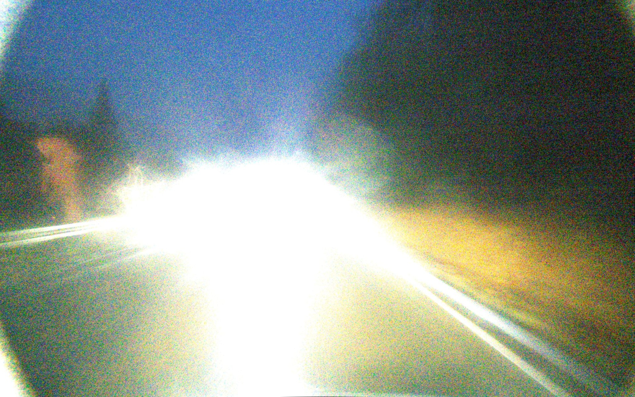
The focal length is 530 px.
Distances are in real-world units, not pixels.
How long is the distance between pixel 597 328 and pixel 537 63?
10425mm

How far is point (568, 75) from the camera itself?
14417 millimetres

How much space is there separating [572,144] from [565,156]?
1.72ft

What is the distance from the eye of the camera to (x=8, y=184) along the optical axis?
31.6 m

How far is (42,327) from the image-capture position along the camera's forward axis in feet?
19.9

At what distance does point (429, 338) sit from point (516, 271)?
4.10m

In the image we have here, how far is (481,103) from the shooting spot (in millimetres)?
21021

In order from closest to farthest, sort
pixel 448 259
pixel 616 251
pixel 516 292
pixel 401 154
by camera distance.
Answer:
pixel 616 251 → pixel 516 292 → pixel 448 259 → pixel 401 154

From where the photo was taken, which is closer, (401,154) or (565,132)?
(565,132)

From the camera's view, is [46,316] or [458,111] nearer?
[46,316]

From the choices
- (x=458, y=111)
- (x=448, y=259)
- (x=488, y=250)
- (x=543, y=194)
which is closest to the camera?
(x=488, y=250)

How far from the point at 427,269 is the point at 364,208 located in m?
24.9

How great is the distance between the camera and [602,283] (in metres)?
7.03

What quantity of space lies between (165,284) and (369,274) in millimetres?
3939

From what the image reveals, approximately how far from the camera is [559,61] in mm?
14431

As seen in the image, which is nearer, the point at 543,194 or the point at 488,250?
the point at 488,250

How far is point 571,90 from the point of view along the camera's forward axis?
14408mm

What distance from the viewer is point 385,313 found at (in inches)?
286

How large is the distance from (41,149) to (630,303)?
204 feet

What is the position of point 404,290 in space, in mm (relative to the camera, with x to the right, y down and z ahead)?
(1376, 1518, 8944)

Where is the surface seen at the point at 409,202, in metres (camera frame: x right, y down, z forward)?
(4.33, 0.37, 26.72)

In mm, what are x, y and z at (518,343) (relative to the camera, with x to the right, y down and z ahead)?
(2124, 1533, 5789)

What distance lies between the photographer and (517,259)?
9.85 m
